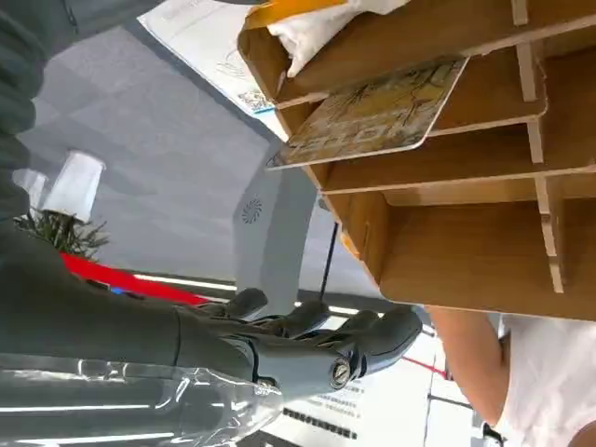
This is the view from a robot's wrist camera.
Need depth of the box at pixel x=480, y=234 from the camera. No need to be exact. Tell me briefly. If something is missing from the image, reply null.
Answer: That's 9 inches.
Depth-wise, which is further back, the point at x=334, y=187 or the point at x=366, y=36? Tell me briefly.
Answer: The point at x=334, y=187, it's more distant.
